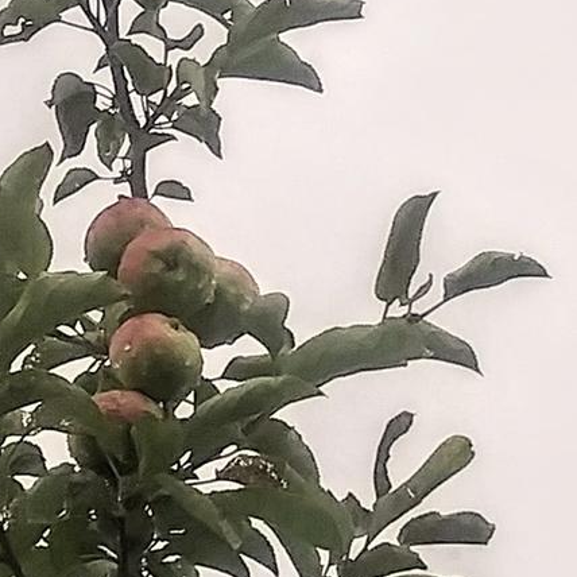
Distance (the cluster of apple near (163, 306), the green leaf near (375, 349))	0.14 m
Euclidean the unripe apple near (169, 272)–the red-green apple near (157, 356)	0.06 m
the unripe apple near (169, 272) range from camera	1.59 m
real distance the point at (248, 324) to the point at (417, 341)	0.12 m
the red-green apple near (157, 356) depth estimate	1.56 m
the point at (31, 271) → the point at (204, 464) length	0.17 m
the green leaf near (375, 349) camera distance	1.60 m
